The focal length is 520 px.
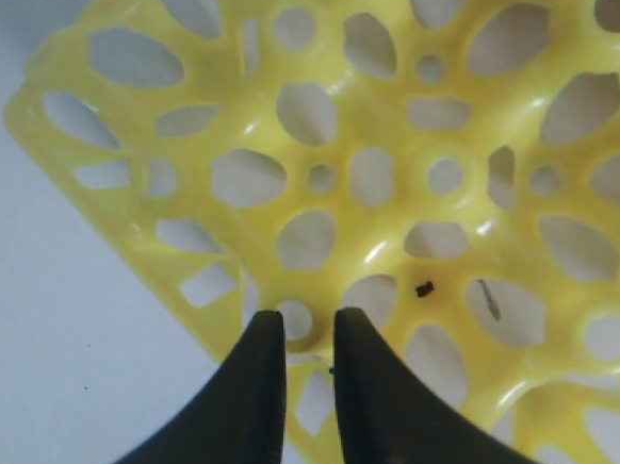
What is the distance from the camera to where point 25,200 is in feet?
0.617

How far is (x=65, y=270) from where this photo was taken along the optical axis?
0.188 m

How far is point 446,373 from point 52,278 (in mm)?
139

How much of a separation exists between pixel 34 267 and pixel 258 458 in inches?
5.91

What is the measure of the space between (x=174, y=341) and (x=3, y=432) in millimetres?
77

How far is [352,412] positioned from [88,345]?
13.0cm

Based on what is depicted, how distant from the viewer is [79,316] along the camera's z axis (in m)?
0.190

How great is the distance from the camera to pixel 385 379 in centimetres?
8.7

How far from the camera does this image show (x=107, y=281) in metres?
0.187

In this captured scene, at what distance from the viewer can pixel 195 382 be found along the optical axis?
0.188 metres

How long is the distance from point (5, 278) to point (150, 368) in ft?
0.206

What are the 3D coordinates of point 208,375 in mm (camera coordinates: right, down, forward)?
(-35, 50, 186)

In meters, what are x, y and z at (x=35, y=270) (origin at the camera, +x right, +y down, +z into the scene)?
(-0.099, 0.014, 0.190)

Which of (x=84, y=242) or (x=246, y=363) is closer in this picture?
(x=246, y=363)

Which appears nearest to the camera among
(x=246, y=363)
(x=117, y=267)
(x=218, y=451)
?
(x=218, y=451)

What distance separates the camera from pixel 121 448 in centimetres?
19.4

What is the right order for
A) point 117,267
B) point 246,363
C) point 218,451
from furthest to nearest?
point 117,267
point 246,363
point 218,451

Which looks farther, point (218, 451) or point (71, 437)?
point (71, 437)

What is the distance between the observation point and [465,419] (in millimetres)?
76

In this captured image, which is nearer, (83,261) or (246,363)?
(246,363)

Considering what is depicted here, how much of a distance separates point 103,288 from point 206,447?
0.133m

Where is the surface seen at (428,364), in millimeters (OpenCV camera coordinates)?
(37, 42, 169)

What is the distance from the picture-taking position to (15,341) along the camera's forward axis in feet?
0.640
